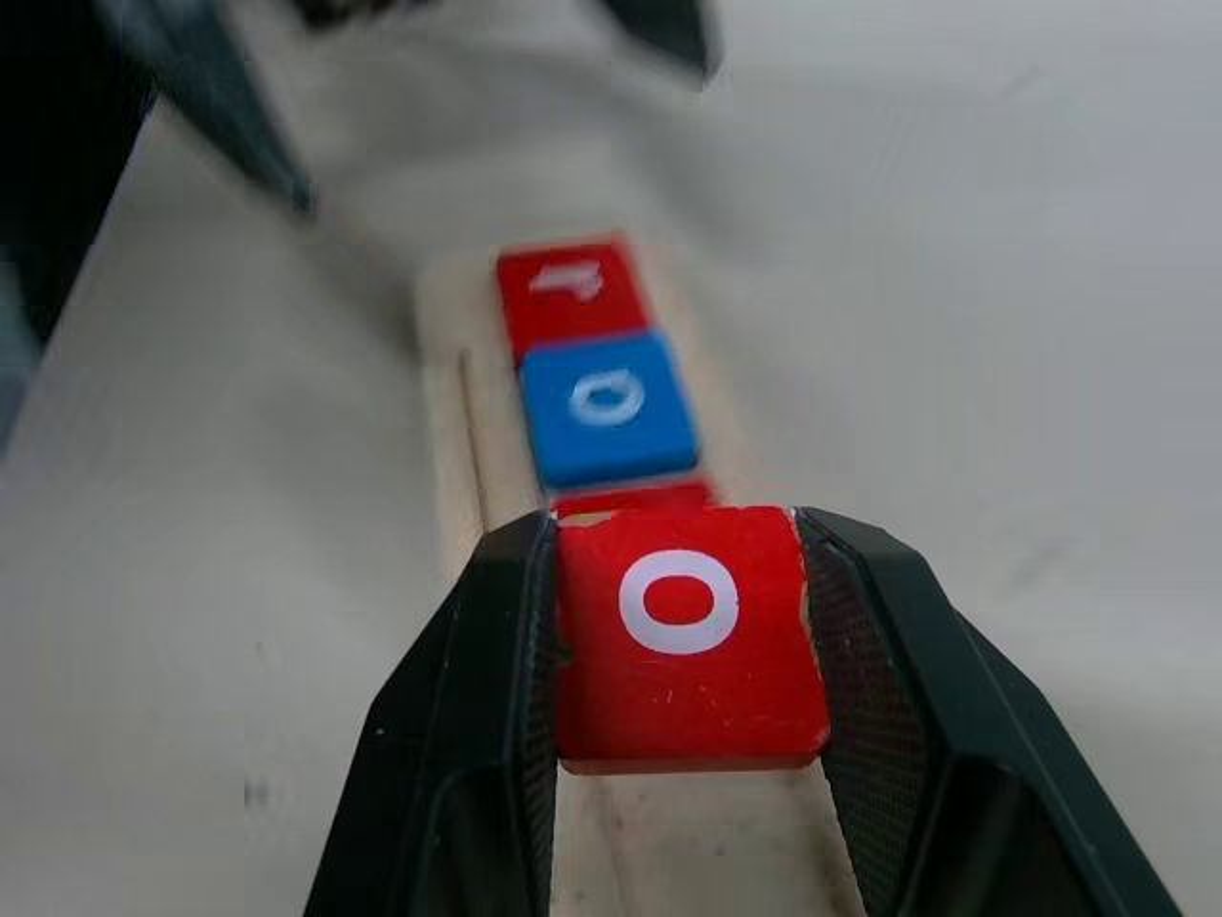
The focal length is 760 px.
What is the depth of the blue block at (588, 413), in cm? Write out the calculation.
Physical size ≈ 3.0 cm
Edge pixels: (528, 423), (684, 398)
Size in the image = √((684 - 528)² + (423 - 398)²) = 158 px
Depth = focal length × physical size / size in the image = 760 × 3.0 / 158 = 14.4 cm
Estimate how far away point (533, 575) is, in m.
0.080
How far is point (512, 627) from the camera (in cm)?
7.2
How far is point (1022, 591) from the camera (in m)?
0.139
